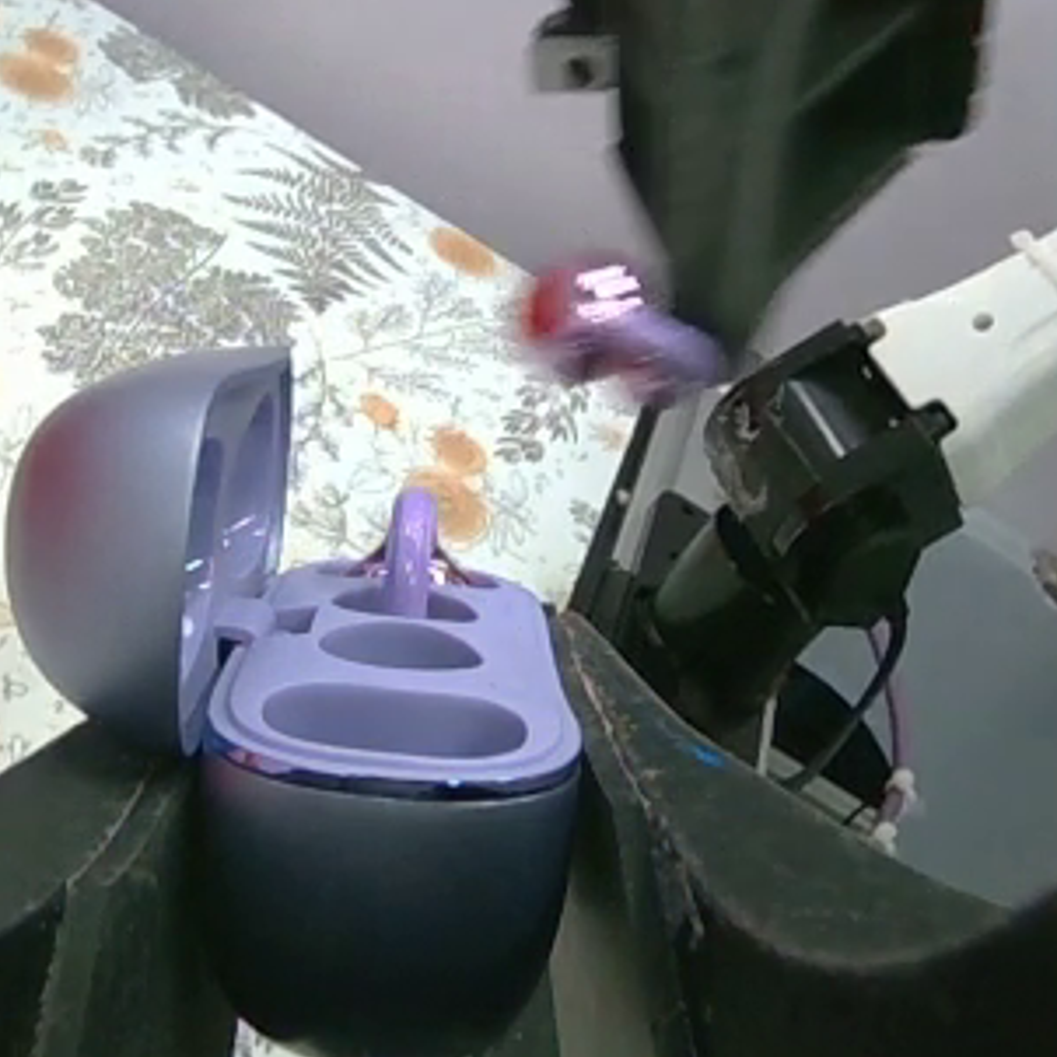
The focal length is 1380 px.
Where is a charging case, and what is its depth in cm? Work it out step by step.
Location: (372, 722)
Opposite edges: (135, 372), (512, 1020)
Apparent size = √((512 - 135)² + (1020 - 372)²) = 750 px
Physical size ≈ 5.2 cm
Depth = focal length · physical size / apparent size = 1380 · 5.2 / 750 = 9.6 cm
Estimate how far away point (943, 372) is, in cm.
47.3
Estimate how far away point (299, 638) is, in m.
0.109
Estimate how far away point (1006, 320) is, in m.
0.473
